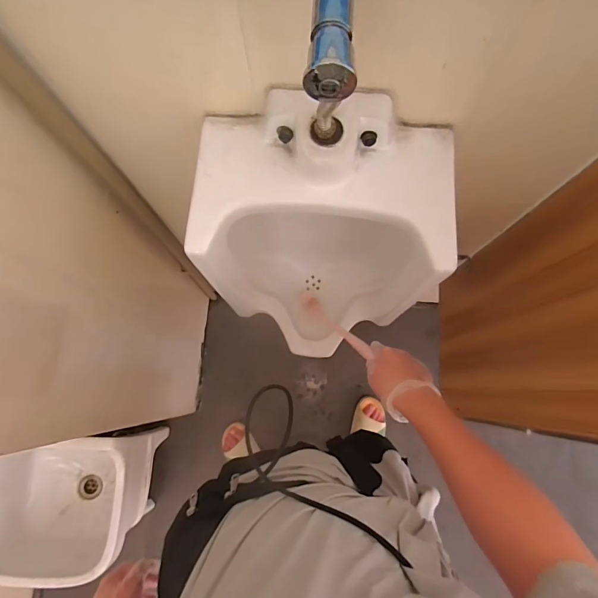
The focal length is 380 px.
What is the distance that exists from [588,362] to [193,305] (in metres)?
1.023

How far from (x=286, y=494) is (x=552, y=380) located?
0.487 m

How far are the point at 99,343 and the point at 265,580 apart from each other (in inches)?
20.74

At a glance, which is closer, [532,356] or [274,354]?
[532,356]

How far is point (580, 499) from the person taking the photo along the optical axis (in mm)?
1306

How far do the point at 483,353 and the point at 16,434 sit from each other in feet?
2.739

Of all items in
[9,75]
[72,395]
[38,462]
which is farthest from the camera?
[38,462]

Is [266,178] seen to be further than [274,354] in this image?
No

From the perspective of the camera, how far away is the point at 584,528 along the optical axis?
1293mm

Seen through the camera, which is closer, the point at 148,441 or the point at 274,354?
the point at 148,441

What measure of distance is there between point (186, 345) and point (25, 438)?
2.262ft

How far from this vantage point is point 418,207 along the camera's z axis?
0.477 m

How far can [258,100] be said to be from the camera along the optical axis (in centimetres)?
47.3

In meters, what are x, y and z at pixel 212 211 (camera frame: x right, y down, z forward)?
(-0.110, -0.111, 0.482)

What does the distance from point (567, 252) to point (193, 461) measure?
1.268 metres

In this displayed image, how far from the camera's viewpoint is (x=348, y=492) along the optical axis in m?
0.420

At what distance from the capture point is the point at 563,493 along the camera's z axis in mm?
1337

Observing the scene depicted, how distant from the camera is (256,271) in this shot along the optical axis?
0.777 metres

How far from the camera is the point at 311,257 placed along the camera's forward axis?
897mm

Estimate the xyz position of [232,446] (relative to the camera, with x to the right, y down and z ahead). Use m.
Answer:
(-0.232, 0.511, 1.312)

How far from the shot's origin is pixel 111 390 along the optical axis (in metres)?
0.744

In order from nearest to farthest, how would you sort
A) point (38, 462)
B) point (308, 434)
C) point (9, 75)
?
point (9, 75), point (38, 462), point (308, 434)

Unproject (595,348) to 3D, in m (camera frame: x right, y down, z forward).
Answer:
(0.430, 0.072, 0.547)
